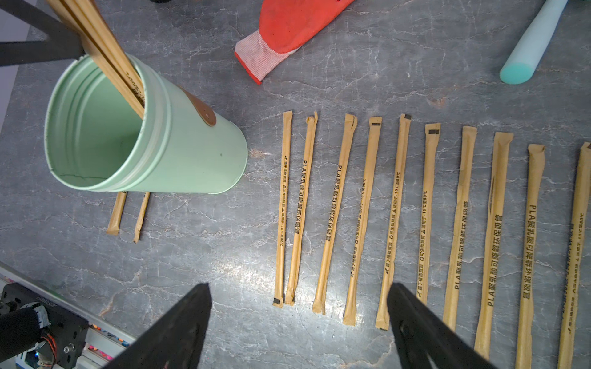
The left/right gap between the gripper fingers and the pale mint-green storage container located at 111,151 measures 7.1 inches left.
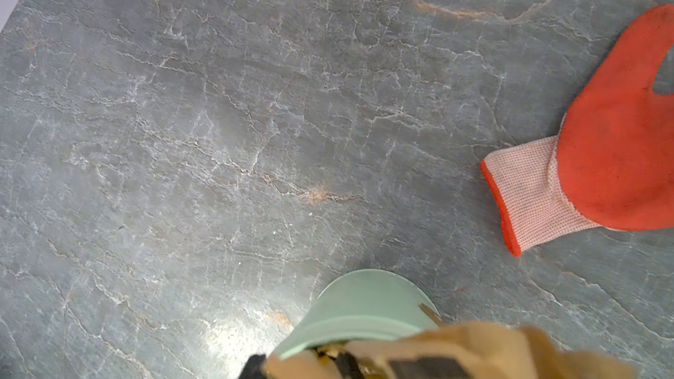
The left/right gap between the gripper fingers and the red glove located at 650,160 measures 8.9 inches right.
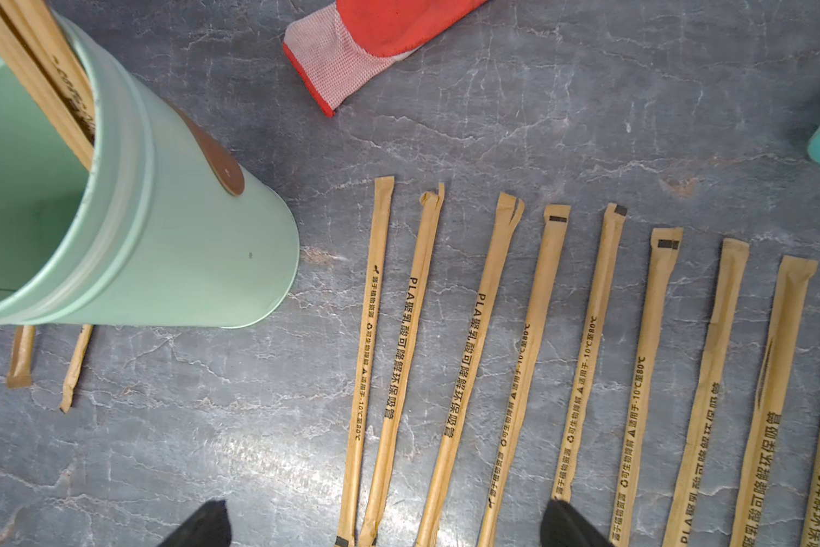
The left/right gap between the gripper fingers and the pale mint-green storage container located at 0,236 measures 6.5 inches left.
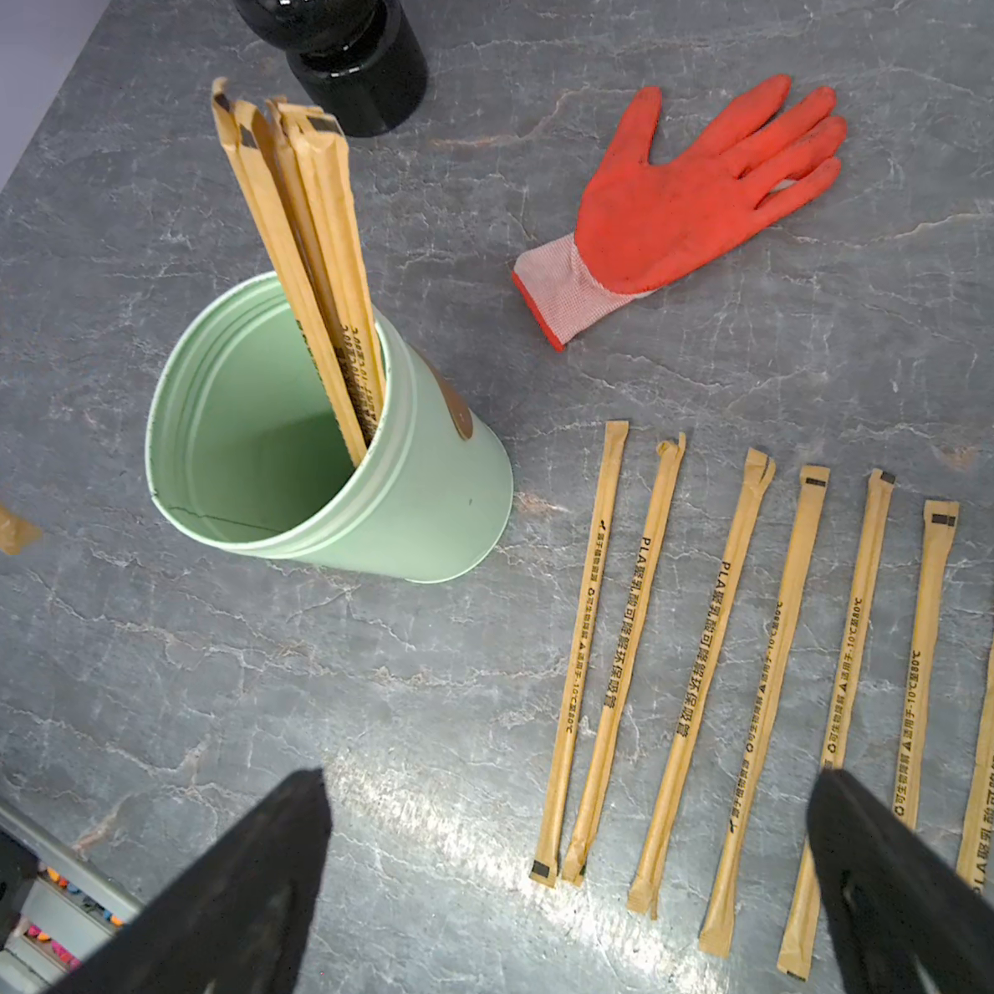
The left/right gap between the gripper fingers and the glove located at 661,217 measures 2.4 inches right.
